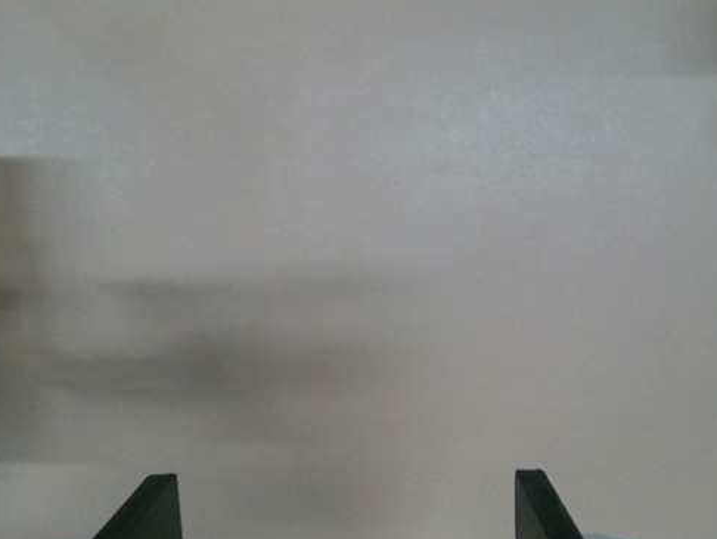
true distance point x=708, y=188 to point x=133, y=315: 63.7 centimetres.
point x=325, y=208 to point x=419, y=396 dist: 23.2 centimetres.
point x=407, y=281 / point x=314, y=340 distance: 12.2 centimetres.
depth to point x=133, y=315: 64.9 centimetres.
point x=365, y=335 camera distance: 63.0 centimetres.
